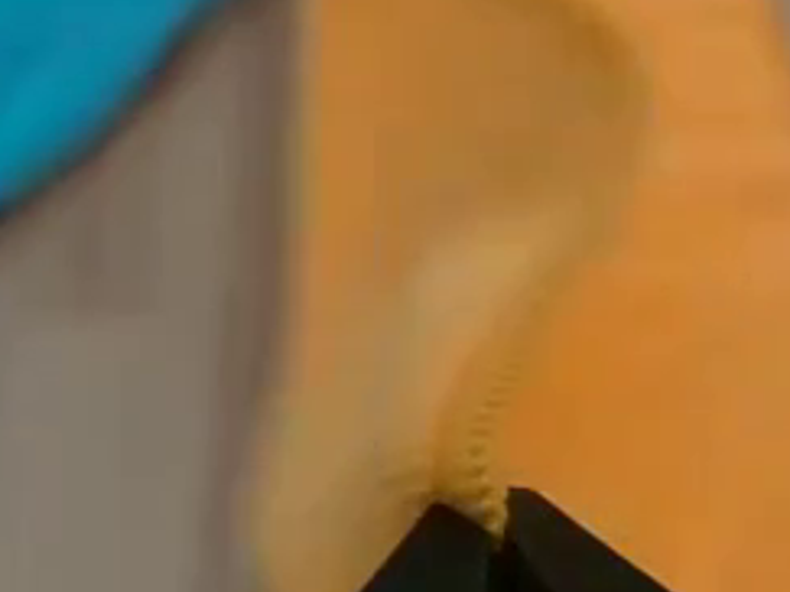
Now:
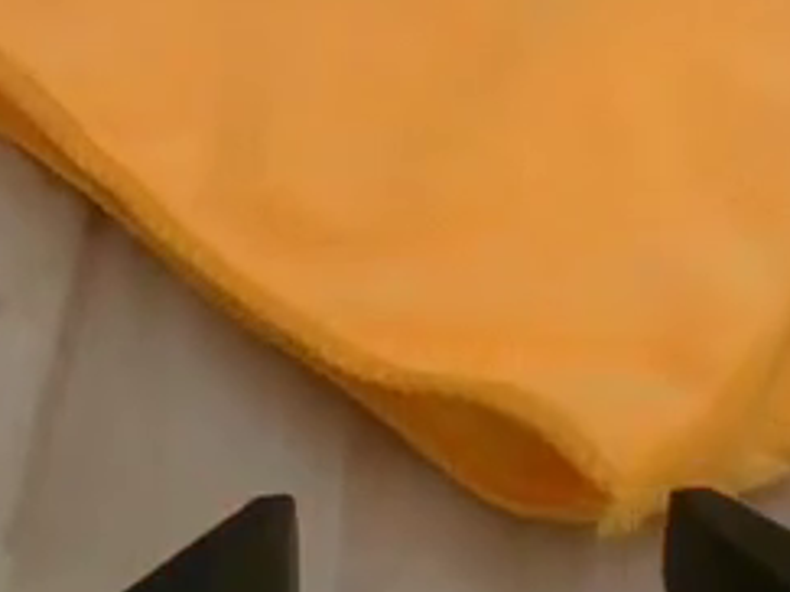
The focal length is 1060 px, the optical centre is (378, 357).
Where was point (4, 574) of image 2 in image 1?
hidden
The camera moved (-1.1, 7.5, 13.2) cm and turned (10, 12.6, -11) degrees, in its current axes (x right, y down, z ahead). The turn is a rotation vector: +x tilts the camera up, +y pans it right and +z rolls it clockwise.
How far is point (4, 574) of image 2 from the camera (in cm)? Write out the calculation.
In image 1: hidden, so can't triangulate
Depth by eye ≈ 15.3 cm
